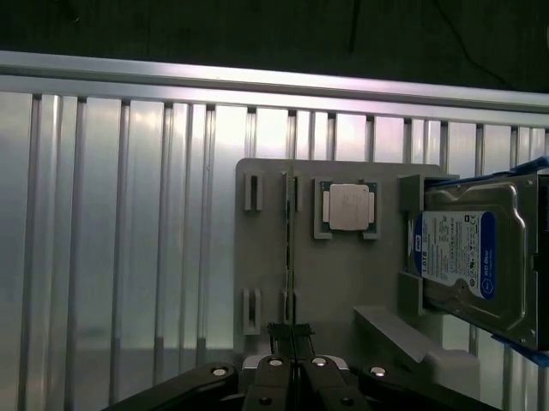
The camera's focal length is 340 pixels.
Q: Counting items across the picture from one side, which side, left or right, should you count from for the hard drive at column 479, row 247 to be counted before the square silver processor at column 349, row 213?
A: right
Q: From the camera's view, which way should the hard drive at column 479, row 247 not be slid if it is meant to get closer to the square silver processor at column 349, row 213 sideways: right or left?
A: right
